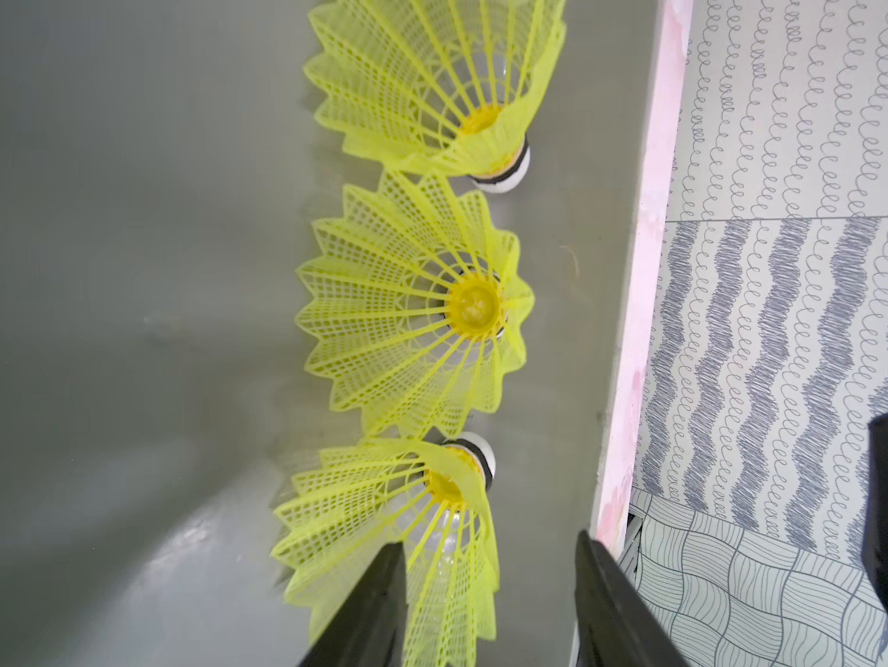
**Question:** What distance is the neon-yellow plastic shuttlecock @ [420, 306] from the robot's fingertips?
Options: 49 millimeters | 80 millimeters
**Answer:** 80 millimeters

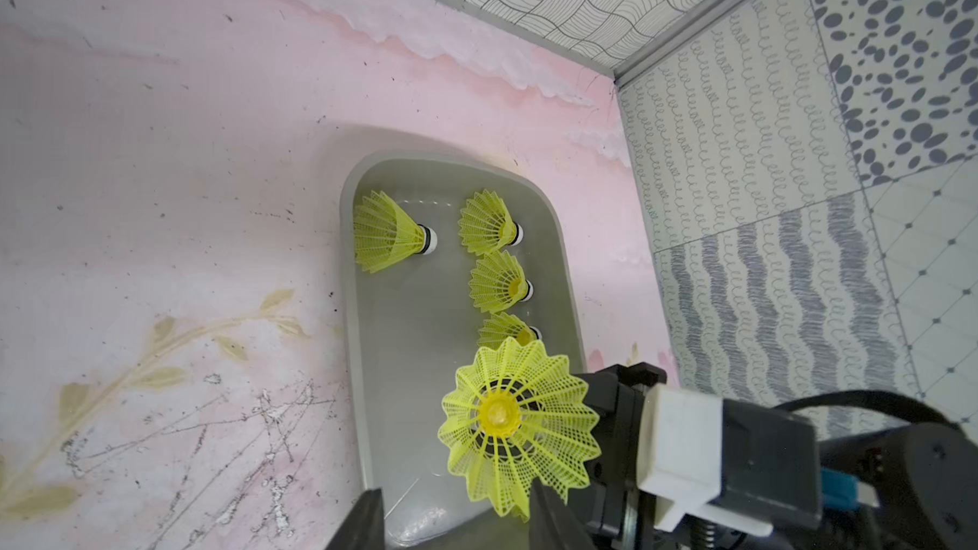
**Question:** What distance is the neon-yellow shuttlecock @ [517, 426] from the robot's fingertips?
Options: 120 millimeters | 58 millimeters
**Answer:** 58 millimeters

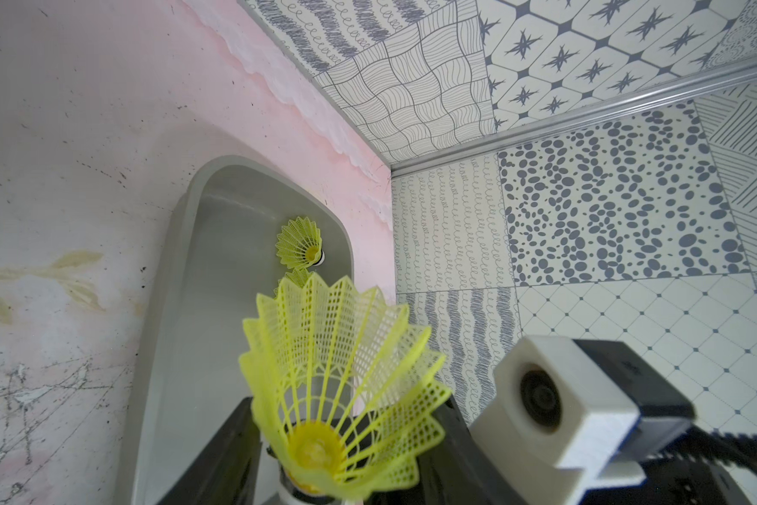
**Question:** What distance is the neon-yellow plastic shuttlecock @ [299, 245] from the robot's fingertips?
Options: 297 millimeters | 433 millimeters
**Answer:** 297 millimeters

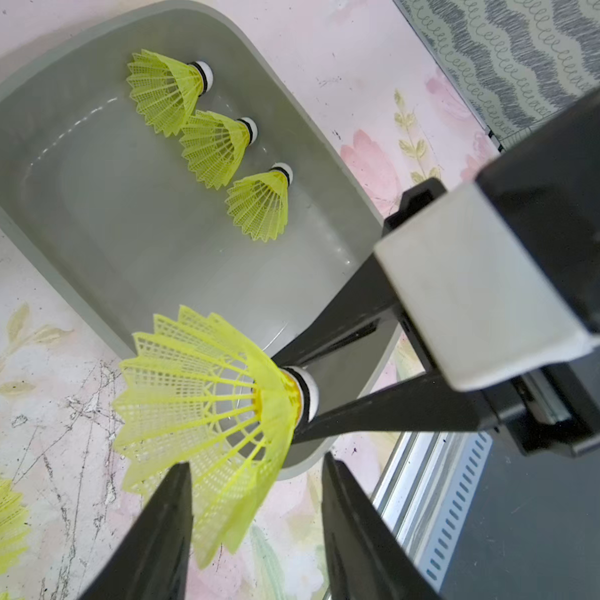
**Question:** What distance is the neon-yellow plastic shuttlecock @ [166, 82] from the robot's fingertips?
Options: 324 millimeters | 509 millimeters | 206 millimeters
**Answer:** 324 millimeters

